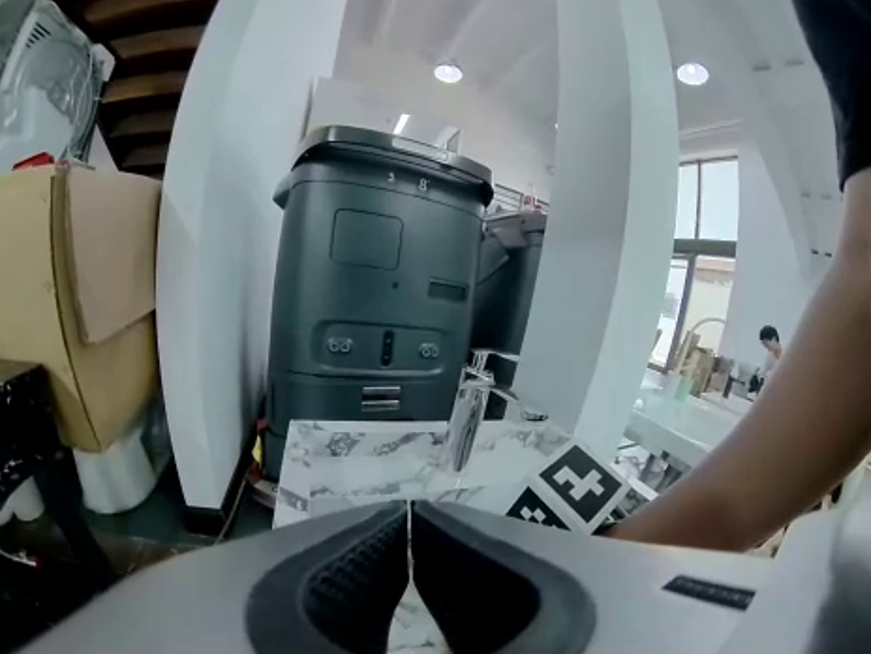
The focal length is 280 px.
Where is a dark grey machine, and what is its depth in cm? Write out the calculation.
Location: (380, 301)
Edges: (272, 301), (473, 309)
Size in pixels = sqrt((473 - 272)^2 + (309 - 301)^2) = 201 px
True size: about 51.8 cm
Depth = focal length * true size / size in pixels = 280 * 51.8 / 201 = 72.2 cm
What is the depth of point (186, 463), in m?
0.56
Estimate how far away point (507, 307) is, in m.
1.02
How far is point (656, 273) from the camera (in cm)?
47.6
